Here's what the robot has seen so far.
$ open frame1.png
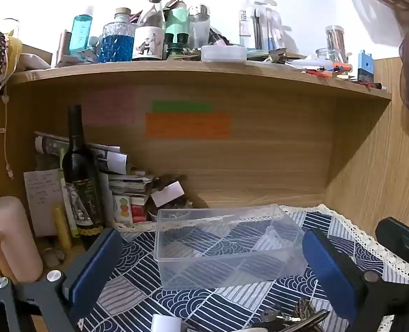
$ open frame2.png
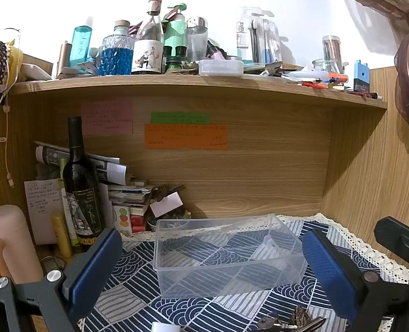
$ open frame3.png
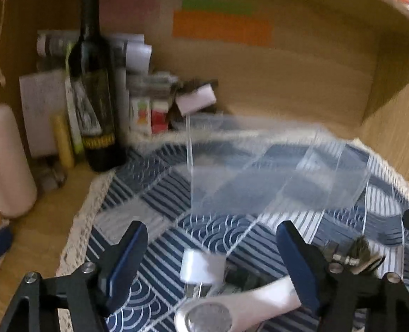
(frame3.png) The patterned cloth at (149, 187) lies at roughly 29.6 cm from the camera.
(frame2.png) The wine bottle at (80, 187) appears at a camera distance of 33.8 cm.
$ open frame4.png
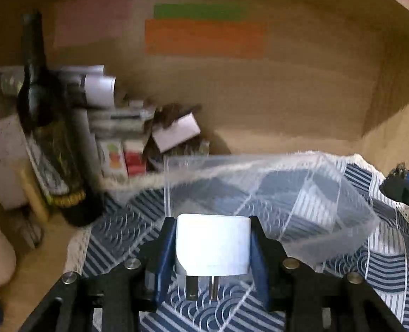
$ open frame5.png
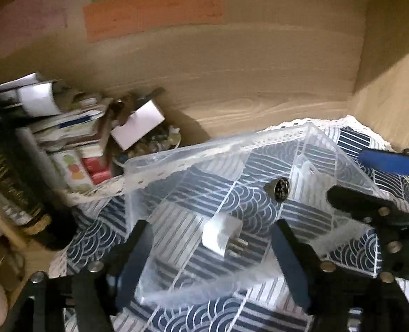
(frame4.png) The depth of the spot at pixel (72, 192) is 23.7 cm.
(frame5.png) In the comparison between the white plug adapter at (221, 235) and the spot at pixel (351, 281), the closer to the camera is the spot at pixel (351, 281).
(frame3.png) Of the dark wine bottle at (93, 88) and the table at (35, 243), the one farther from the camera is the dark wine bottle.
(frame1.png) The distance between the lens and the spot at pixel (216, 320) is 24.6 cm.
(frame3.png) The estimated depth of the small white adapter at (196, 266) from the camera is 16.5 cm.
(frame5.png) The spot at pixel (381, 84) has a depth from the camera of 30.8 cm.
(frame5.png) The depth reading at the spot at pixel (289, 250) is 8.6 cm.
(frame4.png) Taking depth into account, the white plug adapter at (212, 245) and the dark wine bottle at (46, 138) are 20.9 cm apart.
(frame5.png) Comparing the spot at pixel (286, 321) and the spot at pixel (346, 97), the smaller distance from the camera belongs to the spot at pixel (286, 321).
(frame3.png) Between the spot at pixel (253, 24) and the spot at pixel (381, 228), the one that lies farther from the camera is the spot at pixel (253, 24).
